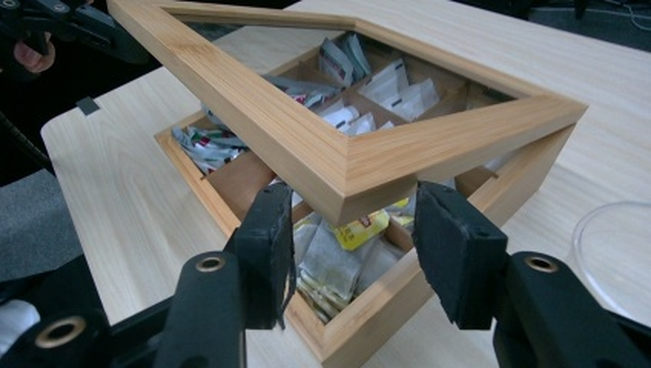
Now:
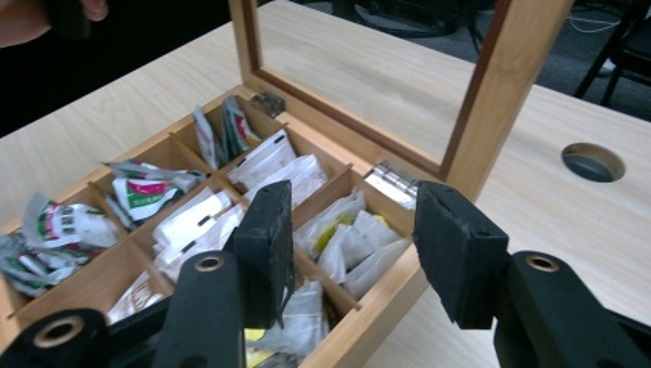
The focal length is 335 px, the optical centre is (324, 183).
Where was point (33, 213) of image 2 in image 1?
[205, 108]
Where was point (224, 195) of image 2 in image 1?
[354, 108]
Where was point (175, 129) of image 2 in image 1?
[304, 59]
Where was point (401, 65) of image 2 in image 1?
[483, 29]
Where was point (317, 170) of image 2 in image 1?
[432, 92]
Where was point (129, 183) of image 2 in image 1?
hidden
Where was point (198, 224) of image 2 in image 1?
[337, 127]
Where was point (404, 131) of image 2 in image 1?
hidden
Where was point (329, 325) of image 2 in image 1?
hidden
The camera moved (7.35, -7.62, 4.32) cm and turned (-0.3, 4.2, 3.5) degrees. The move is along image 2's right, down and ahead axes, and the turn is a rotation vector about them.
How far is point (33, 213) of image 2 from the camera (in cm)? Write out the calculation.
Same point in image 1: (205, 108)
Lens distortion: small
With the camera's turn undone = (205, 108) rotated by (0.3, -4.2, -3.5) degrees = (172, 112)
Parallax in x = 172 - 33 = 139 px
Pixels from centre = 172 - 324 = -152 px
Depth = (focal length * move right - pixels from centre * move ahead) / parallax = (335 * 7.35 - (-152) * 4.32) / 139 = (2462.25 - (-656.64)) / 139 = 3118.89 / 139 = 22.4 cm
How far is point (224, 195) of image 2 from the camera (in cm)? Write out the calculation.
Same point in image 1: (354, 108)
Lens distortion: small
With the camera's turn undone = (354, 108) rotated by (0.3, -4.2, -3.5) degrees = (325, 105)
Parallax in x = 325 - 224 = 101 px
Pixels from centre = 325 - 324 = 1 px
Depth = (focal length * move right - pixels from centre * move ahead) / parallax = (335 * 7.35 - 1 * 4.32) / 101 = (2462.25 - 4.32) / 101 = 2457.93 / 101 = 24.3 cm
